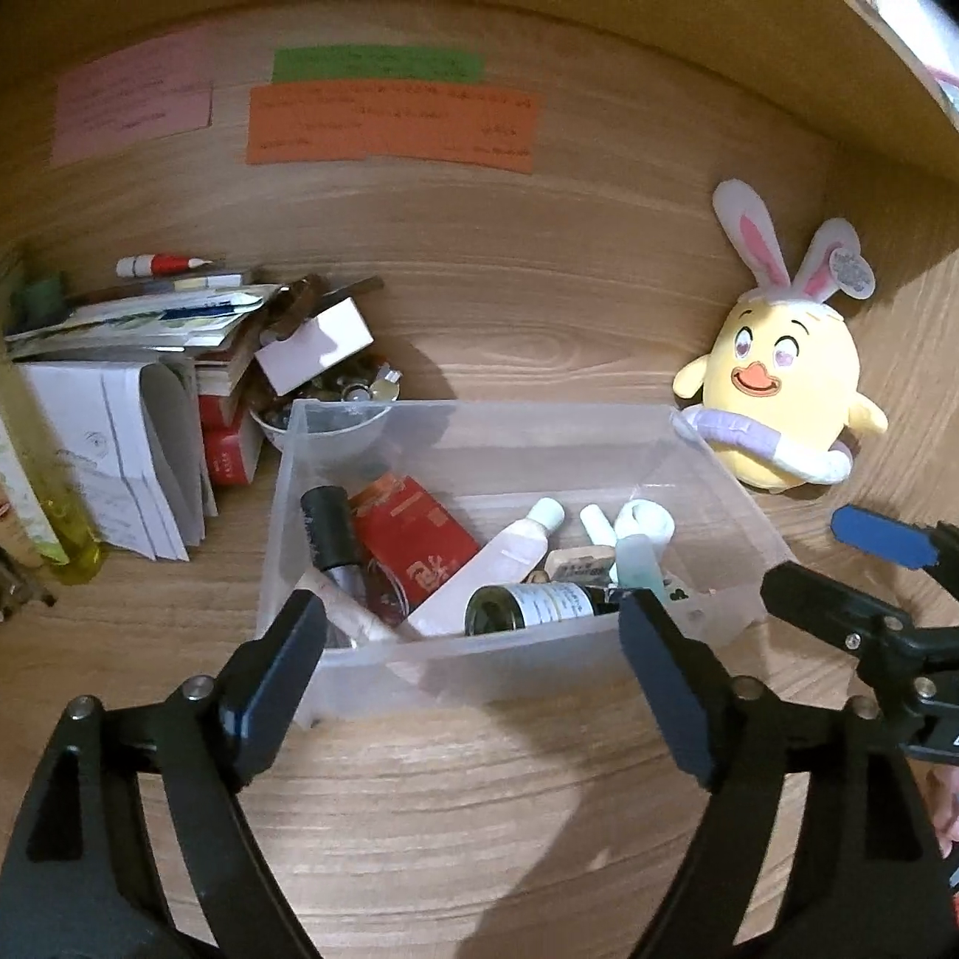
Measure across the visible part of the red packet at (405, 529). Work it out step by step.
Physical size: about 7.2 cm
Edge pixels: (368, 486), (447, 578)
Apparent size = sqrt((447 - 368)^2 + (578 - 486)^2) = 121 px
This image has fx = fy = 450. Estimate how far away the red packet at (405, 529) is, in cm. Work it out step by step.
Depth = focal length * physical size / apparent size = 450 * 7.2 / 121 = 26.8 cm
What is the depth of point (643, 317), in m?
0.38
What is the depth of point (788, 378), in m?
0.29
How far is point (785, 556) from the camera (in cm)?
20.2
